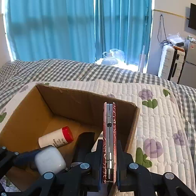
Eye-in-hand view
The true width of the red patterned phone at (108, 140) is 1.1 centimetres.
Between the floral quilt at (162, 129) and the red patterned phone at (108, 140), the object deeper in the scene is the floral quilt.
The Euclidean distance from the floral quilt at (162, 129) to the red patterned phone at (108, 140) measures 20.3 centimetres.
